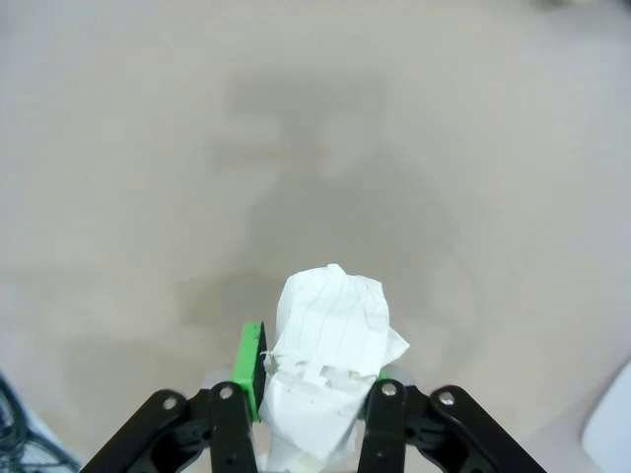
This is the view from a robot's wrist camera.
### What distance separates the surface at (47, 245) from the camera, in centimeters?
17.9 cm

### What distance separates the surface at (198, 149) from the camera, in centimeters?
17.1 cm

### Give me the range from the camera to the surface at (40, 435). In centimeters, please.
38.9 cm

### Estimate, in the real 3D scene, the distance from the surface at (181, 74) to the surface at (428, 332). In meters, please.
0.200 m

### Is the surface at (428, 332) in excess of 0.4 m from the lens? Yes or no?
no

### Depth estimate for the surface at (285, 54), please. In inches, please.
6.3 in

